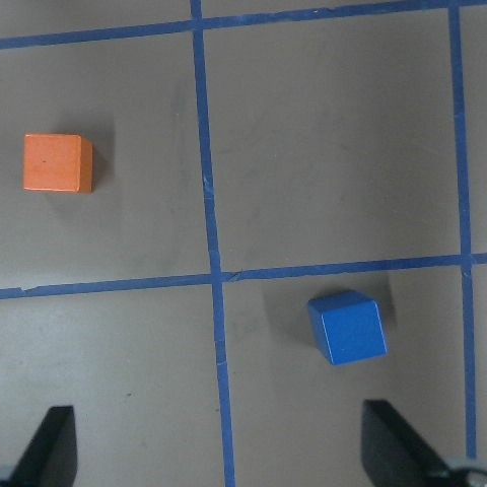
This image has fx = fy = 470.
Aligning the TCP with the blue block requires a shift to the right.
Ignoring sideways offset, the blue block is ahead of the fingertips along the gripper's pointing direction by 24.2 cm.
